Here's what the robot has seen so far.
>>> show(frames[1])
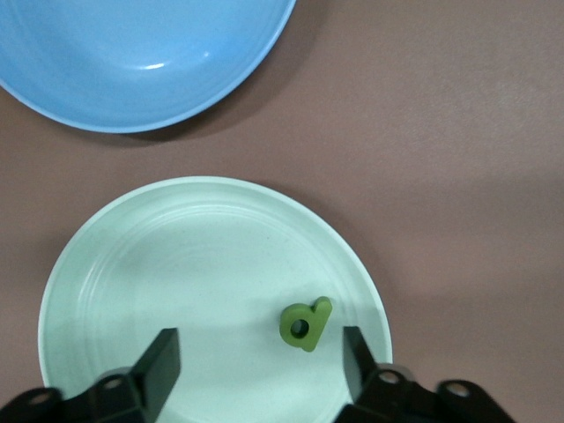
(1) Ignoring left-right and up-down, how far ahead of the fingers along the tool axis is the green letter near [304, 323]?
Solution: 0.036 meters
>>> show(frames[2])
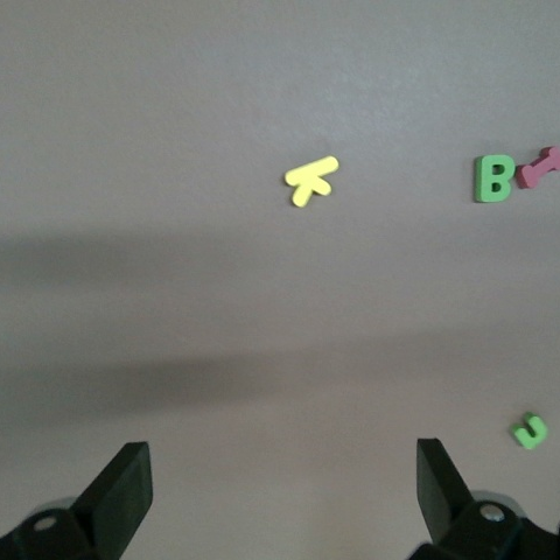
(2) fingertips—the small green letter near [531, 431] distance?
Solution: 0.280 meters
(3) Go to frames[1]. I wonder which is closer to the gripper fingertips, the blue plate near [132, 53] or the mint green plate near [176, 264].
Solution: the mint green plate
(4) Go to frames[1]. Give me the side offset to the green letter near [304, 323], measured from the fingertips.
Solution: right by 0.023 meters
